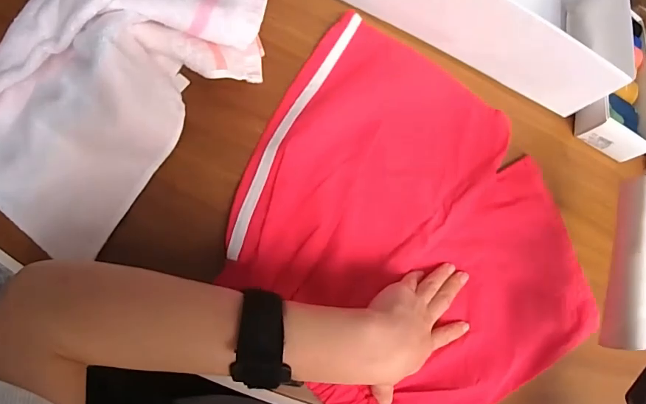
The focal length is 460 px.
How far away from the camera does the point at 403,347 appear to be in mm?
266

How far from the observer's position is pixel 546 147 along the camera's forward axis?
1.476ft

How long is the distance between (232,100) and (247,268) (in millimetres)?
139

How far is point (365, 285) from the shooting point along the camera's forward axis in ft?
1.181

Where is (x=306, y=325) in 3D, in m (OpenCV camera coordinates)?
(-0.011, 0.071, 0.253)

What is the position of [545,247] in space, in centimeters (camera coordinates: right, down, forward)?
(22.1, 5.1, 41.8)

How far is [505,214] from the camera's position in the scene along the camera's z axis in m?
0.410

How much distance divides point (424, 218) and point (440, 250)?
3.2 centimetres

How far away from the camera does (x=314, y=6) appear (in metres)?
0.406

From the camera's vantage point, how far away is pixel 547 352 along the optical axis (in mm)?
395

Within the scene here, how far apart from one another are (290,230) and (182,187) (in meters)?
0.091

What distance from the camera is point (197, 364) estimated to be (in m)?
0.236

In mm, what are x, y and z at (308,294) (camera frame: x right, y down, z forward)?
(-12, 72, 346)

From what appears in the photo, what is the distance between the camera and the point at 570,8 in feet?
1.673

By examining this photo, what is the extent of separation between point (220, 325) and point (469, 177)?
27.3 cm

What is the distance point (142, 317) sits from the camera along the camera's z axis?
0.774ft
